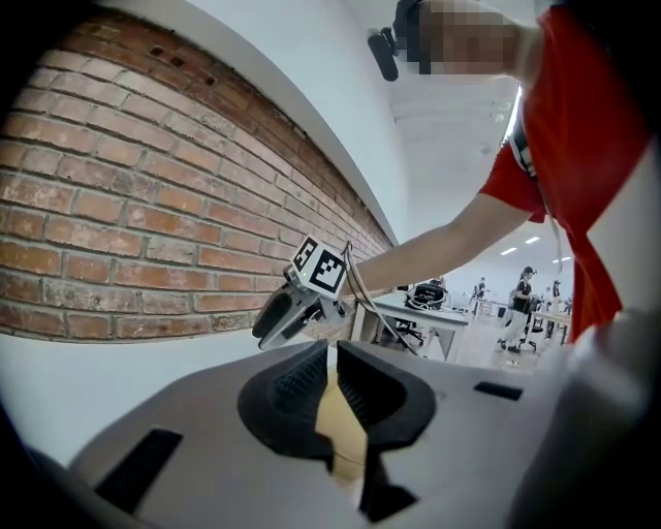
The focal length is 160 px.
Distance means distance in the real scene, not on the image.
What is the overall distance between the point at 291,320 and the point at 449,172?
3.84 meters

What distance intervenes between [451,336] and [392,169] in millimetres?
1582

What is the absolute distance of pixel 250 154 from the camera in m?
0.39

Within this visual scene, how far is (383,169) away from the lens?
3.566 ft

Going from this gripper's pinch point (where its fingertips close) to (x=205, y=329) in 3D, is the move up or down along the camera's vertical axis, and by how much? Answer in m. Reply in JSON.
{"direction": "down", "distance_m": 0.119}

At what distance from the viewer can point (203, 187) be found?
0.30m

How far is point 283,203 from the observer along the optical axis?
1.733 feet

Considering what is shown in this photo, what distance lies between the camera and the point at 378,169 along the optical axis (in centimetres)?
97.6

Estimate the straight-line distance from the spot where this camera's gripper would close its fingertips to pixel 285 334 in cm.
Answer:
14.3

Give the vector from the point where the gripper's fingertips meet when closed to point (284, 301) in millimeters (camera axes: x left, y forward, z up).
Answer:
(89, 150, -7)

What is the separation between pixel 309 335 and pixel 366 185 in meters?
0.89

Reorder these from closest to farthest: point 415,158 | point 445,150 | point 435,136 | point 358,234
point 358,234 → point 435,136 → point 445,150 → point 415,158

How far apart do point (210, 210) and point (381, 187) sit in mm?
1101

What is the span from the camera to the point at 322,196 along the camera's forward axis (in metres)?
0.72

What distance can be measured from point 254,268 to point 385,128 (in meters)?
1.61

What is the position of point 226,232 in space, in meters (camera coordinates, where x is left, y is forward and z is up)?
(0.285, 0.374, 0.090)

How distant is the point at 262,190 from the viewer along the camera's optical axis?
0.45 m

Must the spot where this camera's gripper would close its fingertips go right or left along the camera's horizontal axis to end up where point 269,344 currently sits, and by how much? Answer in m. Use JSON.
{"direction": "left", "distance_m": 0.099}

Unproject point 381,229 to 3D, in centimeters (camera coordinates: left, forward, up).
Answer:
(-56.0, 168.1, 40.7)

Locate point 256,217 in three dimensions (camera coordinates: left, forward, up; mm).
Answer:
(232, 446, 151)

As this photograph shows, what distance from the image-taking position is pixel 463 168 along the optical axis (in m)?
2.19

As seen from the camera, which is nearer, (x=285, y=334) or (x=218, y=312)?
(x=285, y=334)

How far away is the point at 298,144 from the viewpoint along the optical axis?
534mm

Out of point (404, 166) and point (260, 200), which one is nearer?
point (260, 200)

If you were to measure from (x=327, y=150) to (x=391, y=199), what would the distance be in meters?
1.00

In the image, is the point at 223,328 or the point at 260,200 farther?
the point at 260,200

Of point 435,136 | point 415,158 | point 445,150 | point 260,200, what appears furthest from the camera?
point 415,158
